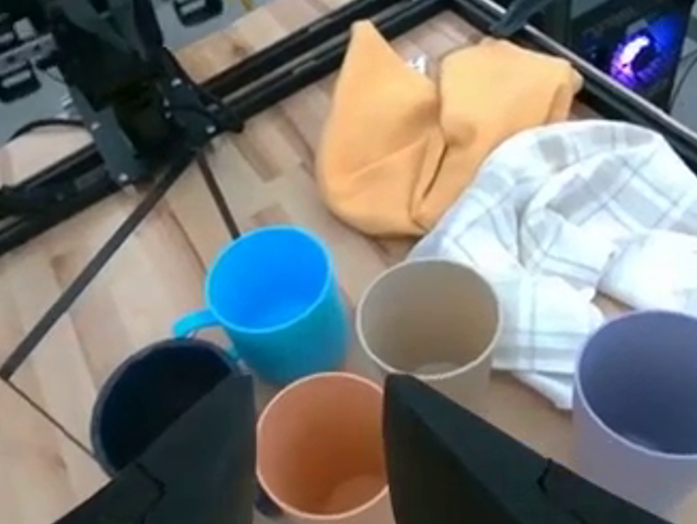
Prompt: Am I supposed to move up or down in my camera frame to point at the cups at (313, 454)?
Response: down

